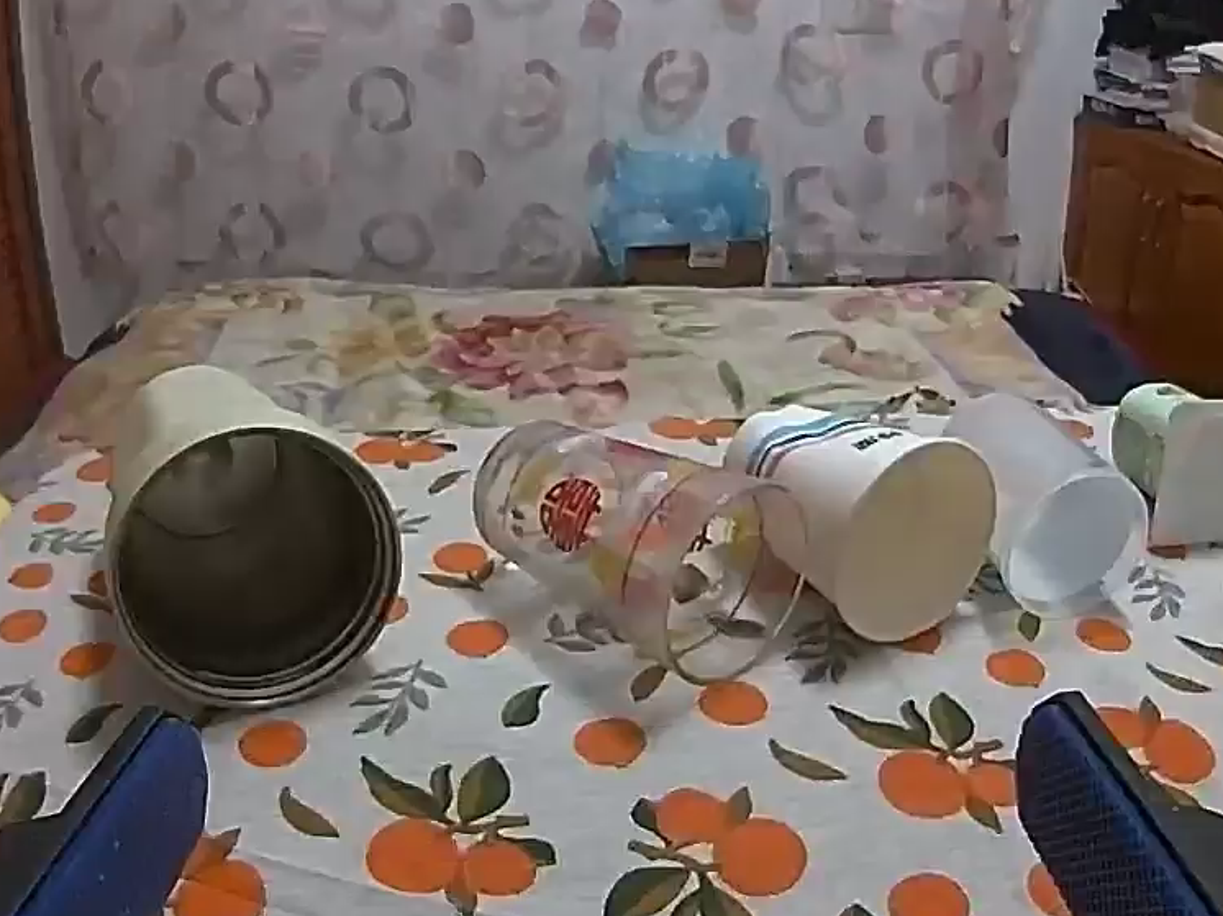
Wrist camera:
Is the list [the green-and-white square cup at (1207, 469), the cream steel-lined mug at (248, 559)] already sorted by image x from largest to smallest, with x growing rightward?
Yes.

If someone behind the camera can't find the cream steel-lined mug at (248, 559), should I say check to the right or left of the green-and-white square cup at (1207, 469)?
Left.

If the image were cropped to keep only x >= width / 2, would the frosted plastic cup at (1059, 518) be cut out?
No.

